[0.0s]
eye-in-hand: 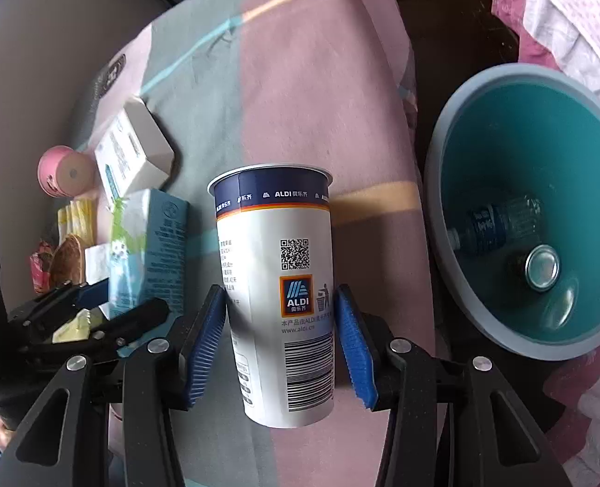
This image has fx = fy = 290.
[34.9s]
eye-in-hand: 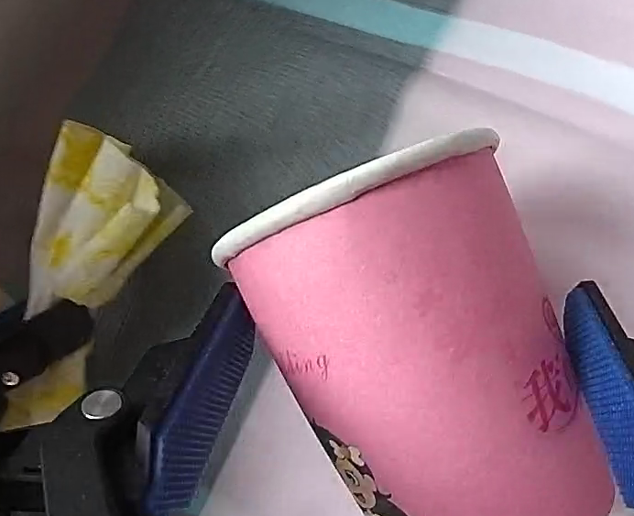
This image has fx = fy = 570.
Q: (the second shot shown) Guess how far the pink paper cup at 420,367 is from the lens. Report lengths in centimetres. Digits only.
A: 9.3
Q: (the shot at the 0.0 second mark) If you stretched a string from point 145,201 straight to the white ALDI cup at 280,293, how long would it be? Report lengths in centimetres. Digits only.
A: 12.3
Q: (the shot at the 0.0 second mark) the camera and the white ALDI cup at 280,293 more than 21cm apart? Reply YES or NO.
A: NO
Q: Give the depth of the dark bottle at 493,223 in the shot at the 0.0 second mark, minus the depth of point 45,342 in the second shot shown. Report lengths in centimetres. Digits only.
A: 14.0
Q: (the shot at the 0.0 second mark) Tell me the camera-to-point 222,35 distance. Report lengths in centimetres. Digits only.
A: 21.4
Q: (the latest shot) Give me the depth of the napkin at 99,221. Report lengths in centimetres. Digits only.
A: 18.2
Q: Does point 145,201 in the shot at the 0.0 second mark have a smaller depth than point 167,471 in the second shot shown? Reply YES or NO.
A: NO
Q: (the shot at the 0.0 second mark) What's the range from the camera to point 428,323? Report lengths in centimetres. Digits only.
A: 13.2
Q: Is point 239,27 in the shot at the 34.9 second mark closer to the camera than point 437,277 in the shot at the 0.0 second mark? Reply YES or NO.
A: NO
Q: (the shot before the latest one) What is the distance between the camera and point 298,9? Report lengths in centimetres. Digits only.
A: 18.2
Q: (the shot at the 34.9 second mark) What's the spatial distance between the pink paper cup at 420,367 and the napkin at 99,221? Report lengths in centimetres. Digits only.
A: 13.1
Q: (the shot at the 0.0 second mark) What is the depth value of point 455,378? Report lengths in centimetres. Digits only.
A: 7.1
